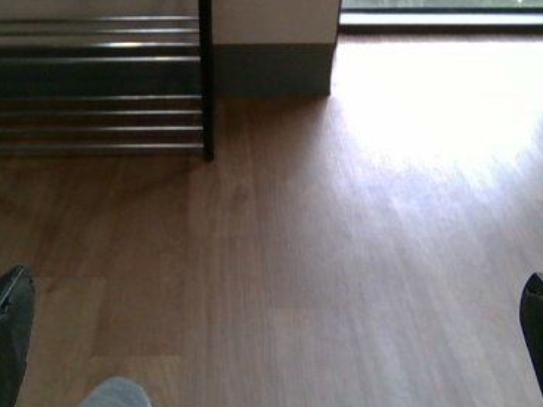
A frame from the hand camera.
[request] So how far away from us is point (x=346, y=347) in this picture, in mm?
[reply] 715
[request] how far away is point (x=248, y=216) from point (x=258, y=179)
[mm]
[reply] 97
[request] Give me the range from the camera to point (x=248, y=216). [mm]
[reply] 891
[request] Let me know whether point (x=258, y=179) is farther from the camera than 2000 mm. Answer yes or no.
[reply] no
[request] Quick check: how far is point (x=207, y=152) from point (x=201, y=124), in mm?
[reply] 112
